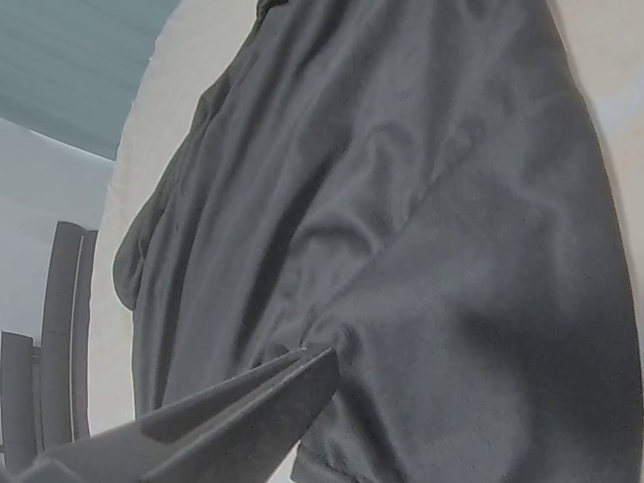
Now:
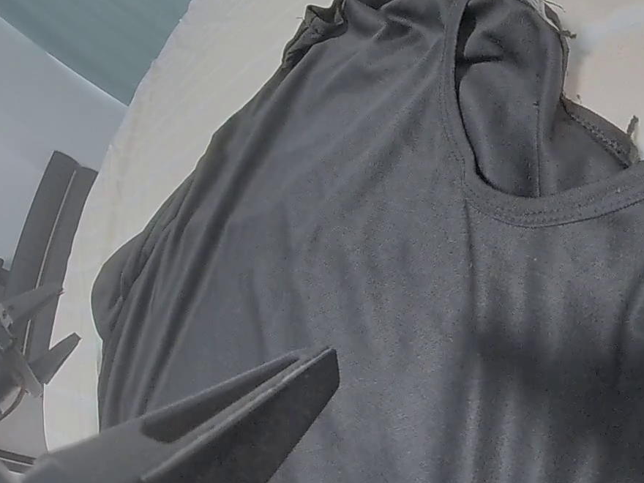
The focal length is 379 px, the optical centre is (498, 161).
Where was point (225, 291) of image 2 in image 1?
[226, 232]
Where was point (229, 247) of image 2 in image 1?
[226, 195]
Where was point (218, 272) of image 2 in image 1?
[219, 220]
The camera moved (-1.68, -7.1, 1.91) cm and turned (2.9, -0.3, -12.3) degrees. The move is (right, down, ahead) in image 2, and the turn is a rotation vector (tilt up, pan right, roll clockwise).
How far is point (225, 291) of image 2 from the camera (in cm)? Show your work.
Same point in image 1: (226, 232)
Lens distortion: too large to triangulate
Depth by eye ≈ 22.4 cm
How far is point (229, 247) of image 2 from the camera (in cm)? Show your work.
Same point in image 1: (226, 195)
Lens distortion: too large to triangulate
Depth by eye ≈ 24.3 cm
